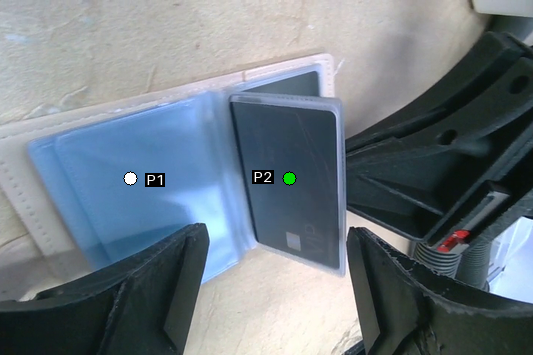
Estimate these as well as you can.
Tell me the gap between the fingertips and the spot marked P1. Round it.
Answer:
7 cm
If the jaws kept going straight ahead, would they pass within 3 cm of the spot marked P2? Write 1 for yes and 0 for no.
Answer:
1
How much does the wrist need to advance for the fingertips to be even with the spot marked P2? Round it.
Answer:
2 cm
